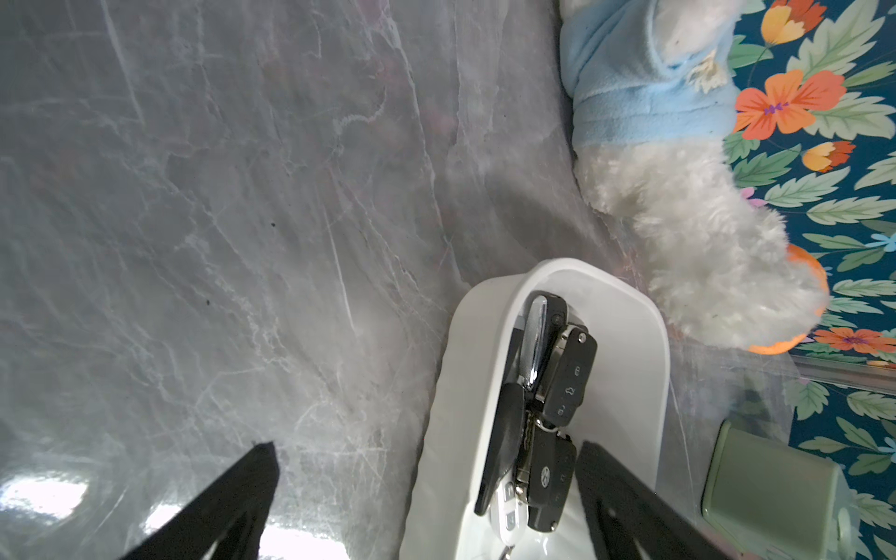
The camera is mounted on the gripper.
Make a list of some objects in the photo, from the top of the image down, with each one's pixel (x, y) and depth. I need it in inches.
1. white plush dog: [719, 270]; 6.9 in
2. black car key: [546, 314]; 8.8 in
3. black car key: [560, 390]; 8.3 in
4. white plastic bin: [622, 410]; 9.3 in
5. black car key: [508, 427]; 7.9 in
6. black car key: [542, 457]; 8.5 in
7. black car key: [554, 481]; 9.2 in

